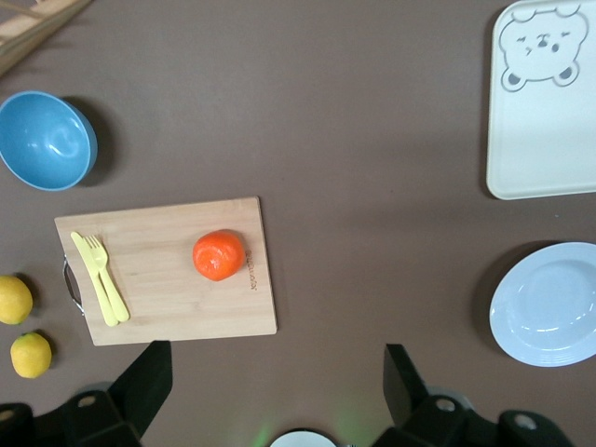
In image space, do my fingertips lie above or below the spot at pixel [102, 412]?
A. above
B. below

A

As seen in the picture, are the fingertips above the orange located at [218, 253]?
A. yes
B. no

B

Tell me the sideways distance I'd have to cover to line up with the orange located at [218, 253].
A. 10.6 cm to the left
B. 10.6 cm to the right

A

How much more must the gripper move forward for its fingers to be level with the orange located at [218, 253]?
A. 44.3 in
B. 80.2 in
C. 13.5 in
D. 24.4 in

C

